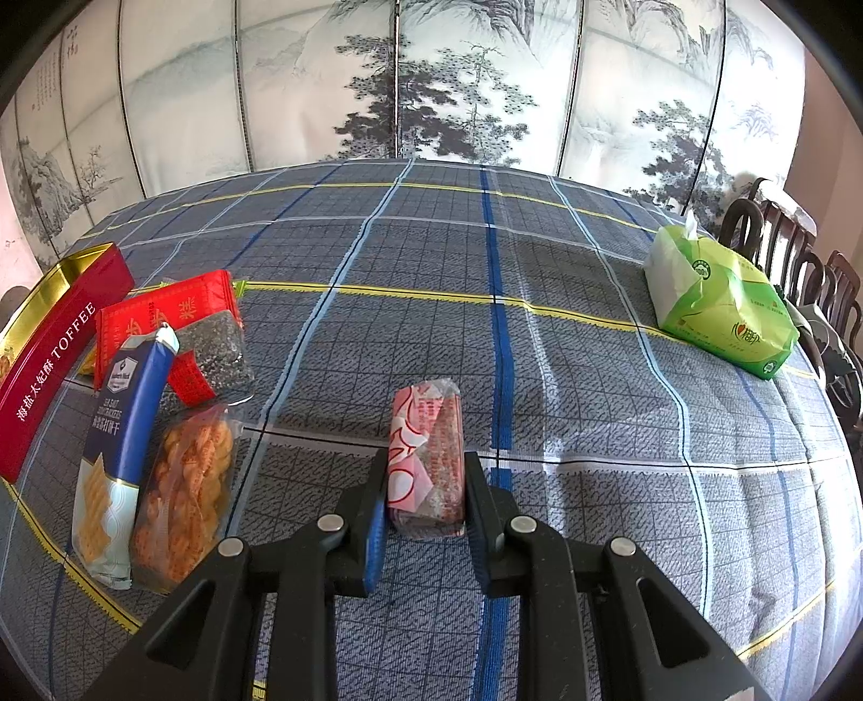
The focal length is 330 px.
- If the pink-and-white wrapped bar at x=425, y=459 were shoved straight away from the dark seed bar at x=215, y=351, which way would it slide in the camera's view, left or right?
- Right.
- With pixel x growing to the right, is the x of the dark seed bar at x=215, y=351 minus the x of the pink-and-white wrapped bar at x=425, y=459 positive or negative?
- Negative.
- If you stood beside the camera facing the same way as the lens, which side is the red packet at x=161, y=313 on, right or left?
- Left.
- If x were measured leftward from the right edge, which of the red packet at x=161, y=313 and the image centre would have the higher x, the centre or the object?
- The object.
